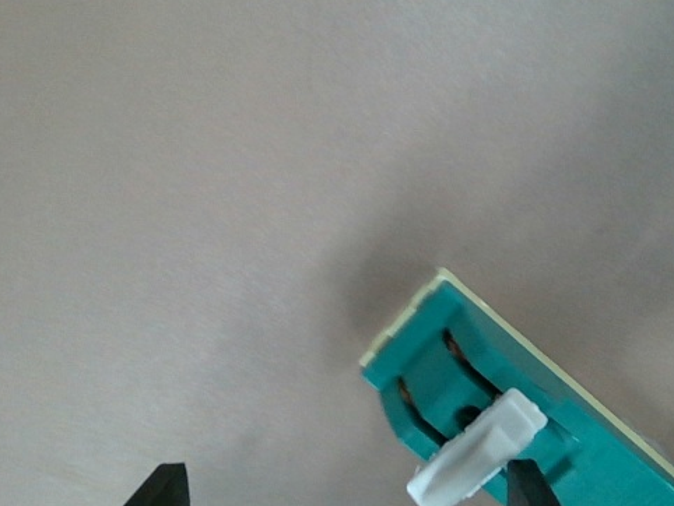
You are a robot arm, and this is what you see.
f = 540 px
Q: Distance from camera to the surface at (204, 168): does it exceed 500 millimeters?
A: No.
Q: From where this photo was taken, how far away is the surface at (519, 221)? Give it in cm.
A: About 18.7 centimeters.
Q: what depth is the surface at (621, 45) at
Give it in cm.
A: About 17.2 centimeters.
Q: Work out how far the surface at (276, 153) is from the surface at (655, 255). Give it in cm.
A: About 13.9 centimeters.
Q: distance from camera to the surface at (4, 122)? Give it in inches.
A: About 8.6 inches.
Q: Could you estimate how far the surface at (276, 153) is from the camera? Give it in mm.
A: About 200 millimeters.
